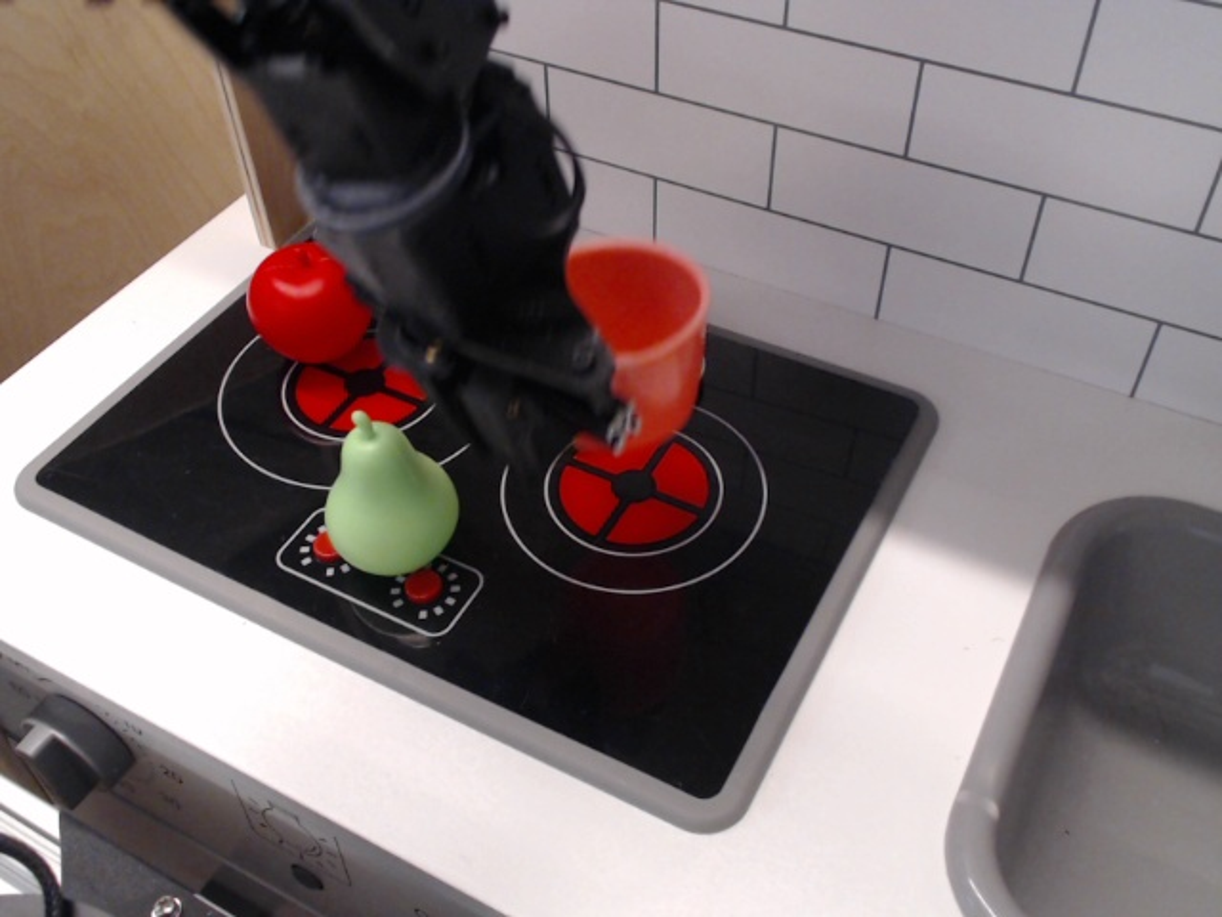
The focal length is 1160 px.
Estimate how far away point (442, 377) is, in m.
0.319
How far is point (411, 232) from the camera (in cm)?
24.9
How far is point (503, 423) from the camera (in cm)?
29.3
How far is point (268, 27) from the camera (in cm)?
22.6
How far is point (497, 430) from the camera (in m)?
0.302
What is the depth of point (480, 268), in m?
0.271
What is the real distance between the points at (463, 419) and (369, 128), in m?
0.119
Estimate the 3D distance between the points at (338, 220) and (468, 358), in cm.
6.9
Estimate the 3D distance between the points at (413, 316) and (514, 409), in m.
0.034
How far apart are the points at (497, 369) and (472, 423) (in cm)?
5.3
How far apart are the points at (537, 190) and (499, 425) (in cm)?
6.0
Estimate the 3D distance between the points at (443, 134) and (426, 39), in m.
0.028
